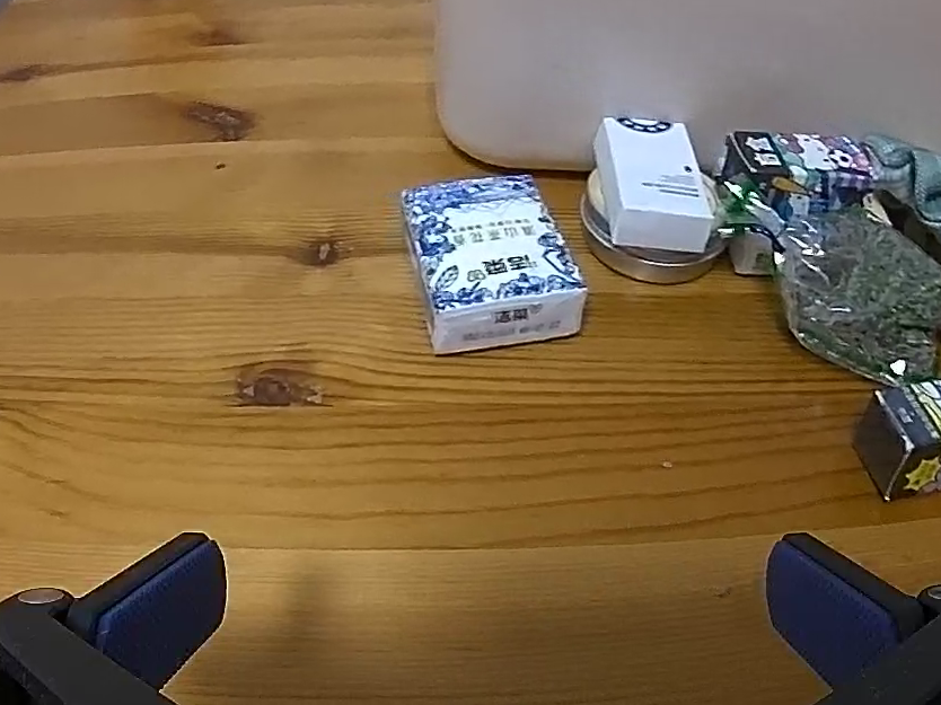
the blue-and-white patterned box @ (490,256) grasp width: 4.8 cm.
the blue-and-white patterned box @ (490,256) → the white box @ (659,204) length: 5.6 cm.
